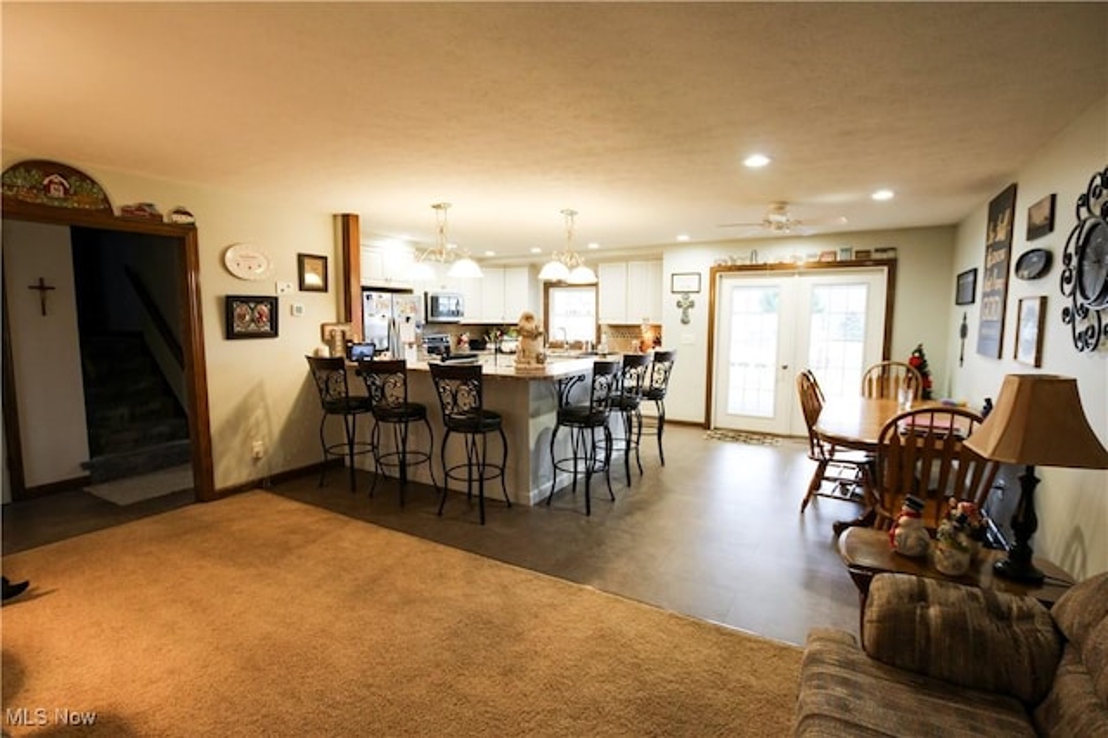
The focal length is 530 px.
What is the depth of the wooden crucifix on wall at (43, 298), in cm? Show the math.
Opposite edges: (32, 283), (47, 315)
Physical size ≈ 29.3 cm
Apparent size = √((47 - 32)² + (315 - 283)²) = 35 px
Depth = focal length × physical size / apparent size = 530 × 29.3 / 35 = 443.7 cm
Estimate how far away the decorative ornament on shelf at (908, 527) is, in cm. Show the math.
Opposite edges: (906, 495), (916, 559)
Physical size ≈ 22.8 cm
Apparent size = √((916 - 906)² + (559 - 495)²) = 65 px
Depth = focal length × physical size / apparent size = 530 × 22.8 / 65 = 185.9 cm
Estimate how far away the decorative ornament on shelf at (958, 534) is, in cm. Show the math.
Opposite edges: (966, 501), (952, 577)
Physical size ≈ 26.2 cm
Apparent size = √((966 - 952)² + (577 - 501)²) = 77 px
Depth = focal length × physical size / apparent size = 530 × 26.2 / 77 = 180.3 cm
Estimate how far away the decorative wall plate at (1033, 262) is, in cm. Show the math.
Opposite edges: (1014, 264), (1052, 264)
Physical size ≈ 20.1 cm
Apparent size = 1052 - 1014 = 38 px
Depth = focal length × physical size / apparent size = 530 × 20.1 / 38 = 280.3 cm
